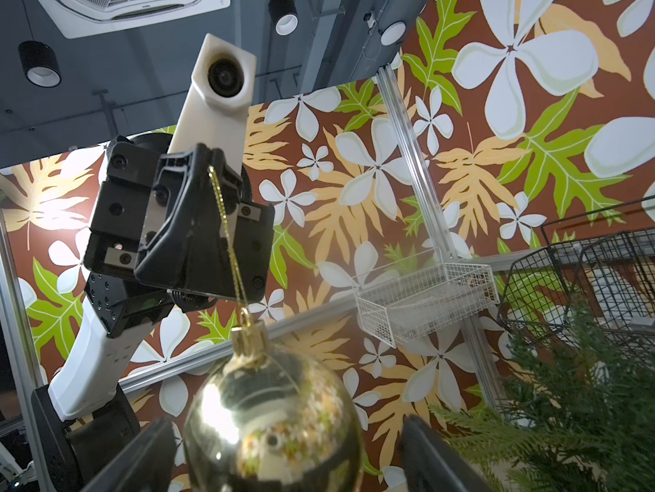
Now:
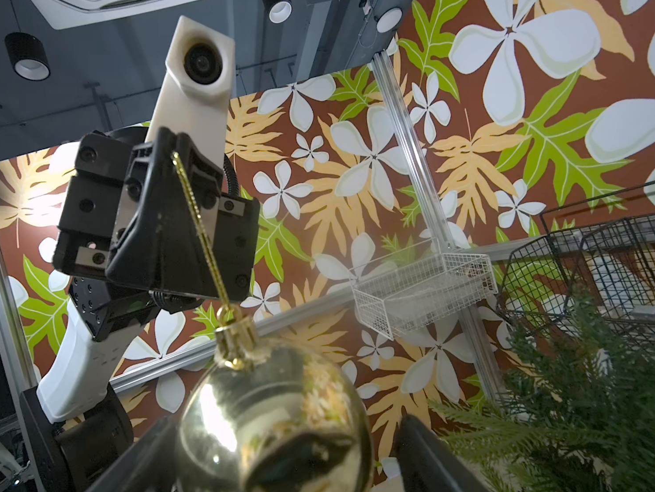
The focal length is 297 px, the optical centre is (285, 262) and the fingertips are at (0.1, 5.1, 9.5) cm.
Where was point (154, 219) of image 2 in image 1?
[186, 225]
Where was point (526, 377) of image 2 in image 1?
[526, 384]
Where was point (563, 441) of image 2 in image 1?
[561, 446]
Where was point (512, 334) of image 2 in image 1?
[512, 341]
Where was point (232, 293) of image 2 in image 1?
[250, 294]
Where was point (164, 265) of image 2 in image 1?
[190, 267]
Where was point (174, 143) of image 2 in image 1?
[210, 158]
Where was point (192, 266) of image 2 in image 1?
[216, 268]
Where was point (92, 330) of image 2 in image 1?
[107, 326]
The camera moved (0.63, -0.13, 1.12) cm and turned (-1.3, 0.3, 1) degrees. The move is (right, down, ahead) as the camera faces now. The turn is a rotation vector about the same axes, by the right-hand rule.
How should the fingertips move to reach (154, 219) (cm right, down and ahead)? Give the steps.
Same point in image 1: (186, 225)
Lens distortion: small
Without the rotation = (186, 225) rotated by (1.3, -0.3, -1) degrees = (183, 220)
Shift in x = 183 - 154 = 29 px
Pixels from centre = 183 - 285 = -102 px
Depth = (focal length · move right - pixels from centre · move ahead) / shift = (297 · 0.63 - (-102) · 1.12) / 29 = (187.11 - (-114.24)) / 29 = 301.35 / 29 = 10.4 cm
Right of the camera = (x - centre x) · depth / focal length = (154 - 285) · 10.4 / 297 = -4.6 cm
Down from the camera = (y - centre y) · depth / focal length = (219 - 262) · 10.4 / 297 = -1.5 cm
From the fingertips = (right, down, depth) - fingertips = (-4.6, -1.5, 10.4) - (0.1, 5.1, 9.5) = (-4.7, -6.6, 0.9) cm
Would closing now pinch that exact spot? no
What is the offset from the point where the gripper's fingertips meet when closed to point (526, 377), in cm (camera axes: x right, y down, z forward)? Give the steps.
Same point in image 1: (526, 384)
Lens distortion: small
Without the rotation = (526, 384) rotated by (1.3, -0.3, -1) degrees = (523, 372)
Shift in y = 372 - 377 = -5 px, too small to triangulate
Estimated depth ≈ 24.4 cm
Right of the camera ≈ 19.9 cm
Down from the camera ≈ 8.8 cm
From the fingertips = (right, down, depth) - fingertips = (19.9, 8.8, 24.4) - (0.1, 5.1, 9.5) = (19.8, 3.7, 14.9) cm
Would closing now pinch that exact spot? no
